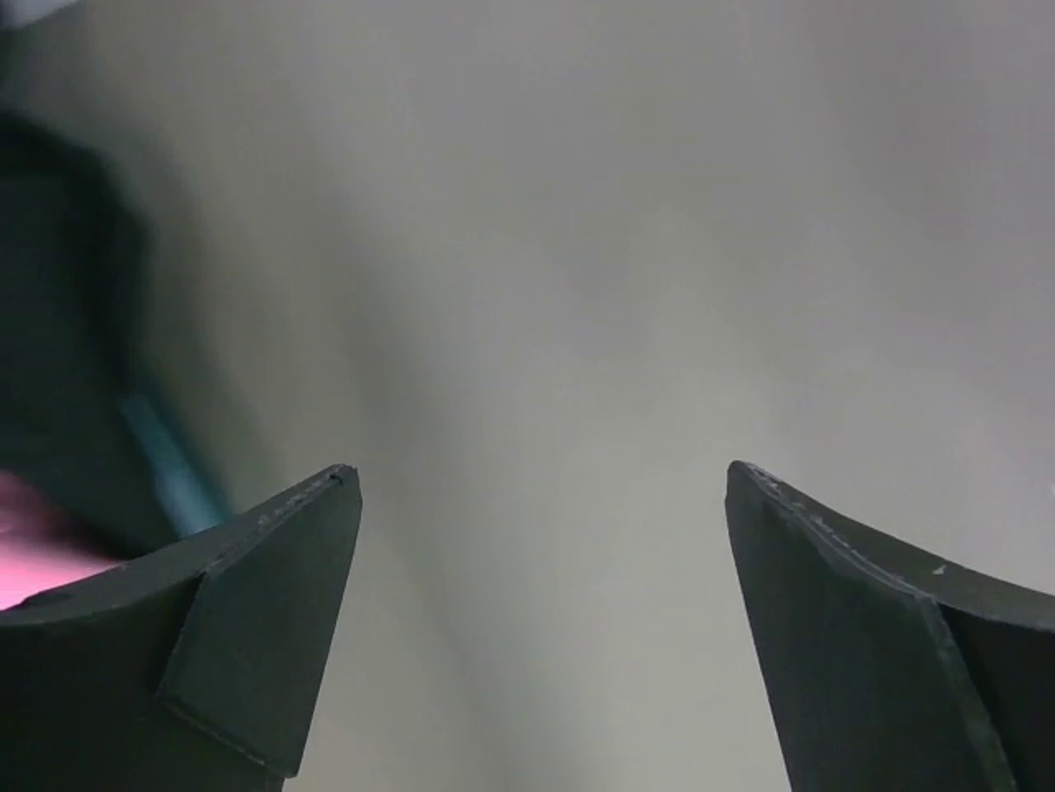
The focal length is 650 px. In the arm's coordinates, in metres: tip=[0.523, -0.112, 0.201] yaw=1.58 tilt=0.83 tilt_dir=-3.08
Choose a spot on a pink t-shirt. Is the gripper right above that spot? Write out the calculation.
Pink t-shirt: at (33, 560)
Going straight down, the gripper lands at: (563, 420)
Gap right in the picture ≈ -0.235 m
Gap up in the picture ≈ -0.059 m
Picture right, in the arm's axes = (cos(yaw), sin(yaw)) = (cos(1.58), sin(1.58)) = (-0.009, 1.000)
Picture up, in the arm's axes = (-sin(yaw), cos(yaw)) = (-1.000, -0.009)
Move = gap right × picture right + gap up × picture up = -0.235 × (-0.009, 1.000) + (-0.059) × (-1.000, -0.009) = (0.061, -0.234) m
Target = tip + move = (0.523, -0.112) + (0.061, -0.234) = (0.584, -0.346) m
Length of the move = √(0.061² + (-0.234)²) = 0.242 m
Lined up (within 0.02 m)? 0.242 ≥ 0.02, so no
